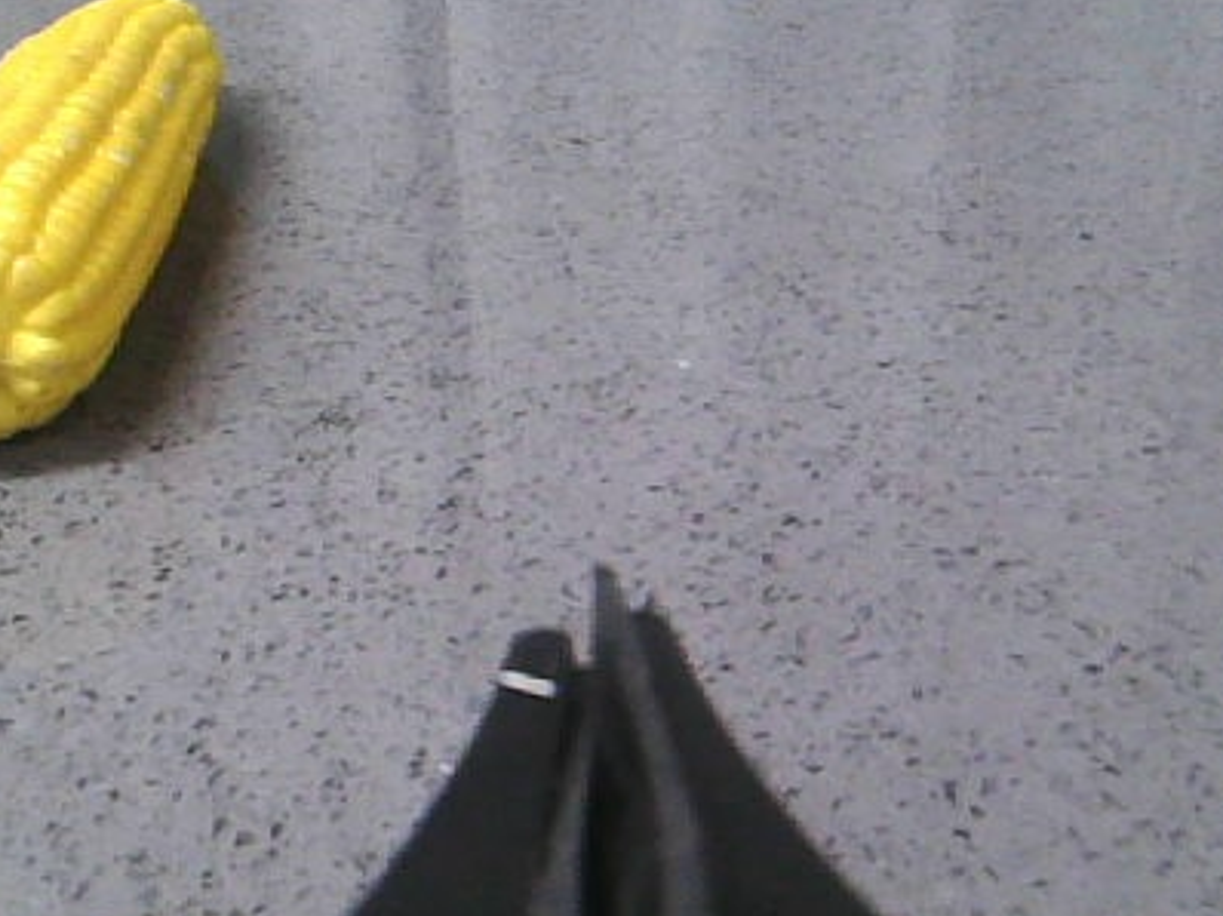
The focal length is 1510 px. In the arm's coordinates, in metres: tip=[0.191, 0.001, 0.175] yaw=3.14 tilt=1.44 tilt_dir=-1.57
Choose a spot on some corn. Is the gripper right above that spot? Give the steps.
Corn: at (32, 210)
Going straight down, the gripper lands: below the image
Gap right in the image: about -0.097 m
Gap up in the image: about 0.151 m
Image right, in the arm's axes = (cos(yaw), sin(yaw)) = (cos(3.14), sin(3.14)) = (-1.000, 0.002)
Image up, in the arm's axes = (-sin(yaw), cos(yaw)) = (-0.002, -1.000)
Move = gap right * image right + gap up * image up = -0.097 * (-1.000, 0.002) + 0.151 * (-0.002, -1.000) = (0.097, -0.151) m
New position = tip + move = (0.191, 0.001) + (0.097, -0.151) = (0.288, -0.150) m
Length of the move = sqrt(0.097^2 + (-0.151)^2) = 0.179 m
Lined up (within 0.02 m)? 0.179 >= 0.02, so no
